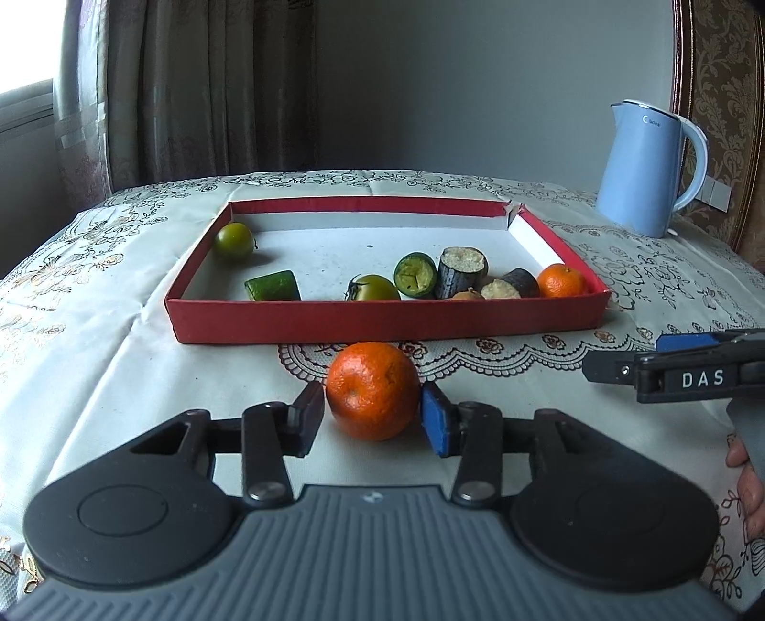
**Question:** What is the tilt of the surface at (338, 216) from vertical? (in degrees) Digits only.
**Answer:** 21

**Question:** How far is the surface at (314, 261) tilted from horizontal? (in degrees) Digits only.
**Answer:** 1

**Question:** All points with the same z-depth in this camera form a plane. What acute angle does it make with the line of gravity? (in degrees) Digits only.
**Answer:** 35

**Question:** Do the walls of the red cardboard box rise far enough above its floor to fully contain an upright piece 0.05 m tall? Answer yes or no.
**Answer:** No.

